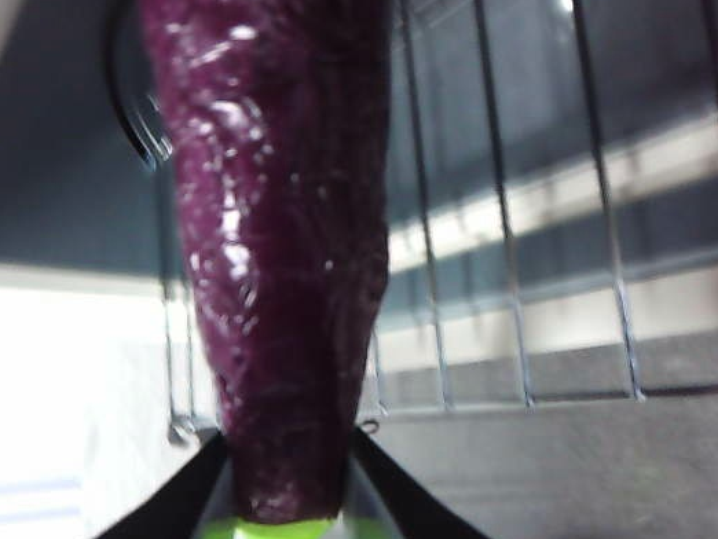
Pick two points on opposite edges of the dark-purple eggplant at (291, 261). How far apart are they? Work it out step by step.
Physical size ≈ 3.4 cm
Opposite edges: (185, 261), (387, 261)
Size in the image = 387 − 185 = 202 px
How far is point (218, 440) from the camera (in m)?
0.121
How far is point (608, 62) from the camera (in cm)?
19.1
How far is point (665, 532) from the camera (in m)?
0.183
